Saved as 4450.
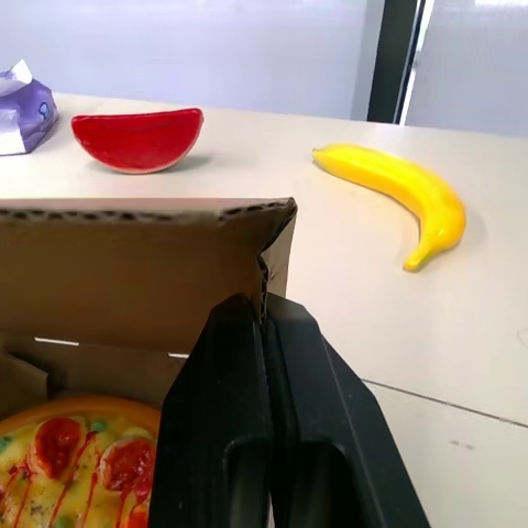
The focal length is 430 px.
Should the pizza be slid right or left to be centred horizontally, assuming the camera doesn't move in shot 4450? right
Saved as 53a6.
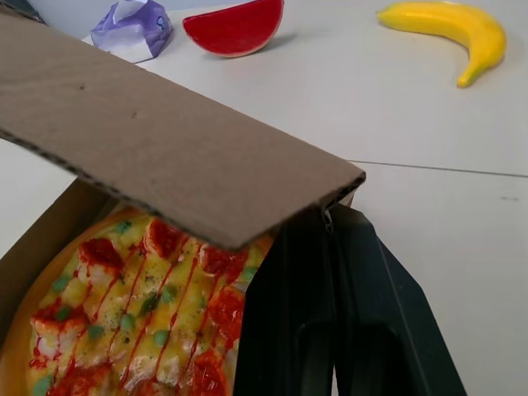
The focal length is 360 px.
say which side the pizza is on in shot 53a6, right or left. left
